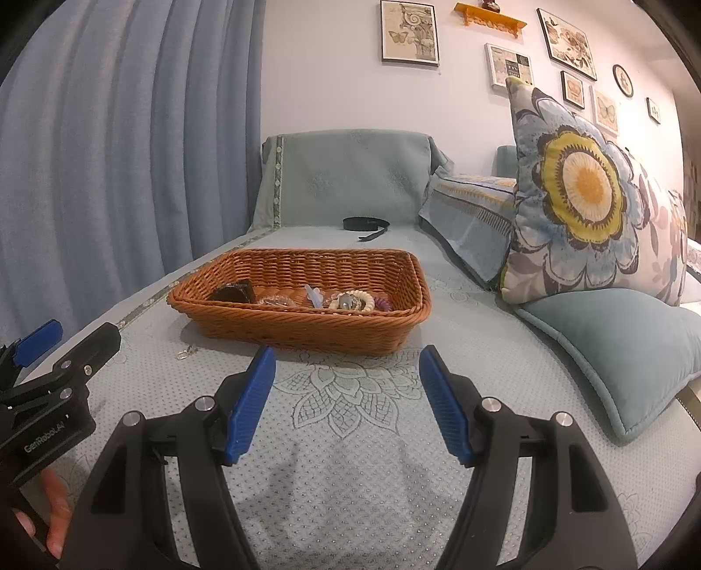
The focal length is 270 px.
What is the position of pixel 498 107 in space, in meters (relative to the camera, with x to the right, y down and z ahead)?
(0.805, -0.956, 1.052)

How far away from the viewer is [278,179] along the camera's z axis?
3.715 ft

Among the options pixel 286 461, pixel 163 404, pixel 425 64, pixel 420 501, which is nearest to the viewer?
pixel 420 501

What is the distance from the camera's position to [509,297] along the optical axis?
364 millimetres

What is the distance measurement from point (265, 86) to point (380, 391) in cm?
153.3

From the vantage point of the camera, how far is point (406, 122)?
115.2 cm

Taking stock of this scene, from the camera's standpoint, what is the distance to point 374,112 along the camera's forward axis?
1.145 metres

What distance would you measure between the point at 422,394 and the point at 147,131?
84.0 cm

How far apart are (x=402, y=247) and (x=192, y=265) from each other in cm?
57.7

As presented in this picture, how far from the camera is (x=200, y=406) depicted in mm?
68

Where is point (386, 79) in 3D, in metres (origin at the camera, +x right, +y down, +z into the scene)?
(0.190, -1.043, 1.069)

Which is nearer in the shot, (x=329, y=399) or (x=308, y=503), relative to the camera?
(x=308, y=503)

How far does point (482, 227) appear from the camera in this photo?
535 mm

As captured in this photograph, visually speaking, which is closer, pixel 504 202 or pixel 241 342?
pixel 241 342

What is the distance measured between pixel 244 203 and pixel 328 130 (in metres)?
0.523

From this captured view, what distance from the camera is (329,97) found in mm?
1130

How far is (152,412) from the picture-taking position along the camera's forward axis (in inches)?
6.89

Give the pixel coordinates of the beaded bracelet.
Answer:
(356, 302)
